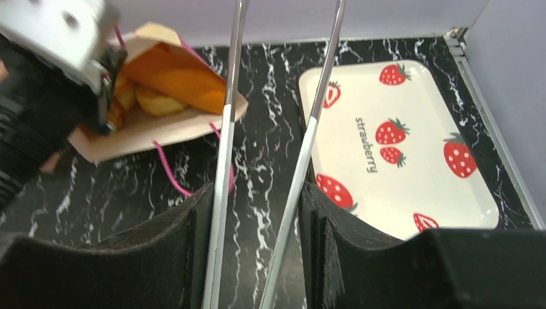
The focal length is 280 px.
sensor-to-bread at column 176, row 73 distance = 36.1 centimetres
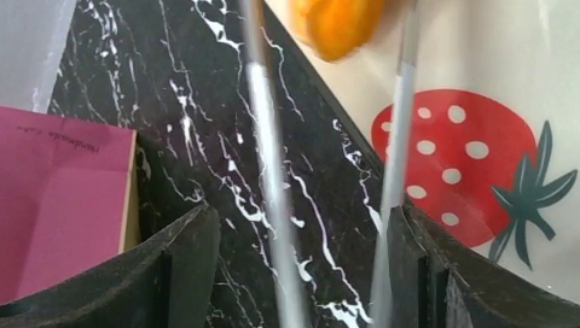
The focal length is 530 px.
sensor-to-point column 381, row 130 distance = 22.7 centimetres
